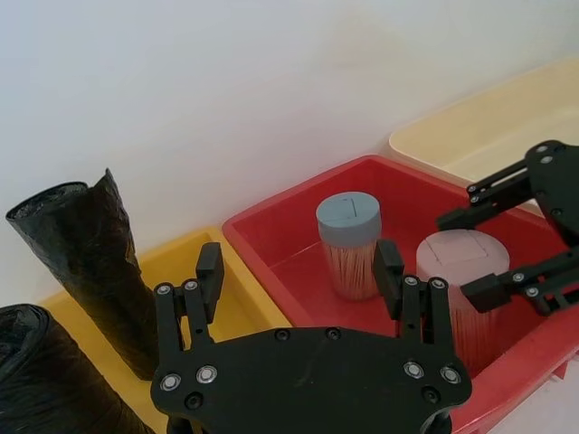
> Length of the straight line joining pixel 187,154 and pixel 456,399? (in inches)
Somewhere around 11.1 inches.
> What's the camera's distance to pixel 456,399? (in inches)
It's 3.8 inches away.
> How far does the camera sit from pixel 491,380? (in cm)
Close to 15.7 centimetres.
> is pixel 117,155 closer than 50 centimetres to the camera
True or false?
True.
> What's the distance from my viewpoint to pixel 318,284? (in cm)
Roughly 34.8 centimetres.
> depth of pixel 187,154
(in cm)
The depth is 31.8 centimetres.
